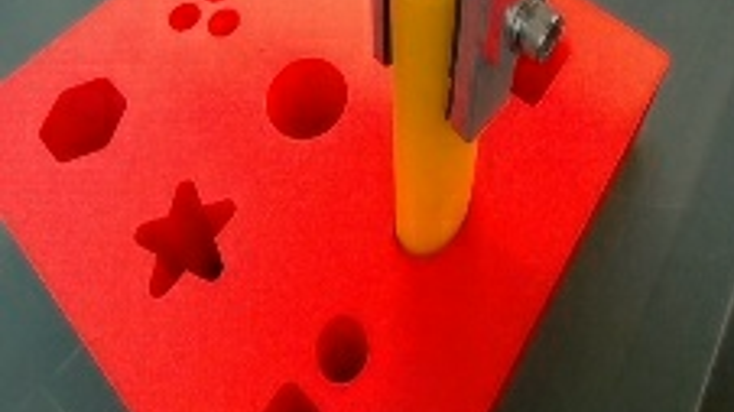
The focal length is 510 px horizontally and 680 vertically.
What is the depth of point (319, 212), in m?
0.20
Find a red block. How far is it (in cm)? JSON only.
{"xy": [222, 241], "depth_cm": 18.9}
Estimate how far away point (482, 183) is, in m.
0.20
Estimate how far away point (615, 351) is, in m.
0.22
